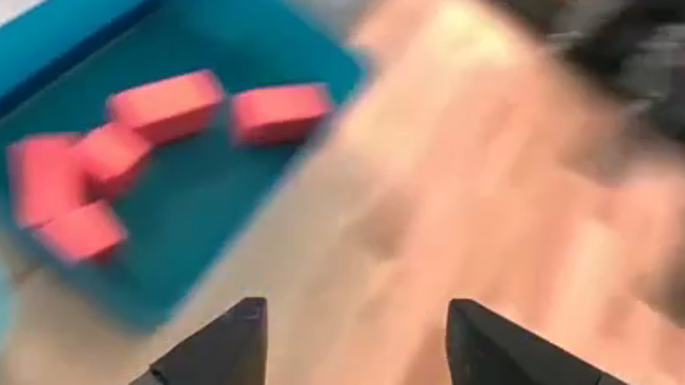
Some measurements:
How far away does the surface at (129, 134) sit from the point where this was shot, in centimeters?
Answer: 36.4 centimeters
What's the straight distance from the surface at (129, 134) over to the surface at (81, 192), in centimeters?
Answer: 4.8 centimeters
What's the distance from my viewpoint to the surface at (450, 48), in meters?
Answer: 0.579 meters
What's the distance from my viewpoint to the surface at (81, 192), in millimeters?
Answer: 344 millimeters
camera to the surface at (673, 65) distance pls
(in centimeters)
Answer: 62.4 centimeters
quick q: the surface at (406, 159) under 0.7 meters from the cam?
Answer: yes
